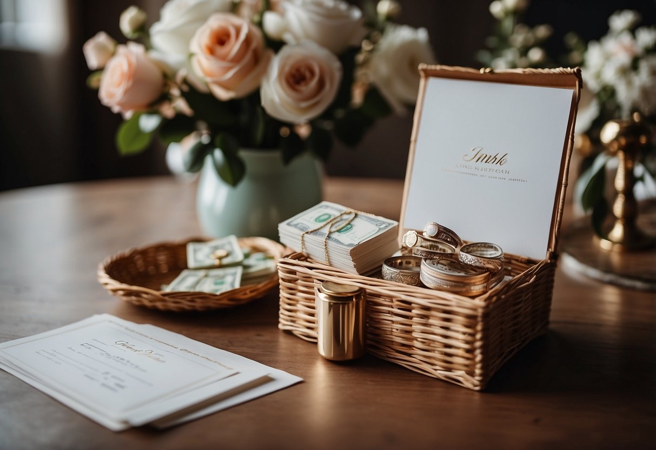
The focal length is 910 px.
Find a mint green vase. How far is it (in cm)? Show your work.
Location: (258, 194)
Opposite edges: (197, 213), (320, 174)
Size in pixels = sqrt((320 - 197)^2 + (213 - 174)^2) = 129 px
Physical size: about 14.2 cm
Distance from the camera = focal length * physical size / size in pixels = 910 * 14.2 / 129 = 100.2 cm
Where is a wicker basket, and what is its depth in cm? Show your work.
Location: (446, 314)
Opposite edges: (385, 359), (580, 73)
Size in pixels = sqrt((580 - 385)^2 + (359 - 73)^2) = 346 px
Physical size: about 28.6 cm
Distance from the camera = focal length * physical size / size in pixels = 910 * 28.6 / 346 = 75.2 cm
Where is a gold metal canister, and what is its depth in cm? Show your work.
Location: (340, 321)
Opposite edges: (337, 283), (343, 360)
Size in pixels = sqrt((343 - 337)^2 + (360 - 283)^2) = 77 px
Physical size: about 6.4 cm
Distance from the camera = focal length * physical size / size in pixels = 910 * 6.4 / 77 = 75.6 cm
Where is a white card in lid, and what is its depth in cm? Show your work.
Location: (488, 161)
Opposite edges: (477, 240), (499, 83)
Size in pixels = sqrt((499 - 477)^2 + (240 - 83)^2) = 159 px
Physical size: about 14.4 cm
Distance from the camera = focal length * physical size / size in pixels = 910 * 14.4 / 159 = 82.4 cm
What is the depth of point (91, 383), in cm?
71.5
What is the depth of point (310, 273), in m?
0.780
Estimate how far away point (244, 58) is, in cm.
90.4
